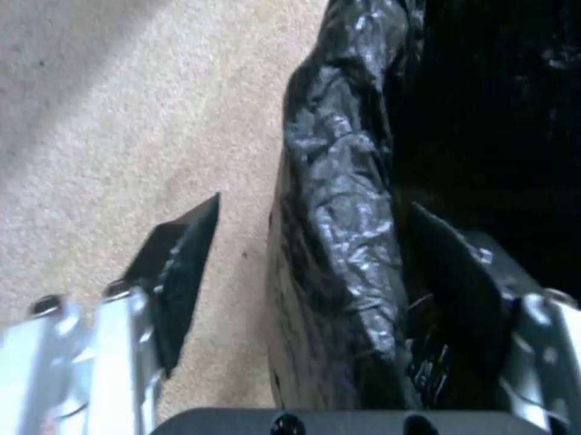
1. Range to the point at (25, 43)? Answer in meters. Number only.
0.328
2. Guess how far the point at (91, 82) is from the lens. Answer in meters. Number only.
0.336
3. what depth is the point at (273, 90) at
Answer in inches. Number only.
15.7
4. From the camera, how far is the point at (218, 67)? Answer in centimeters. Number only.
38.7
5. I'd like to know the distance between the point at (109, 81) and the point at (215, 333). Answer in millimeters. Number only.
251
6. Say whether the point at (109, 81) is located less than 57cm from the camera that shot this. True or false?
true
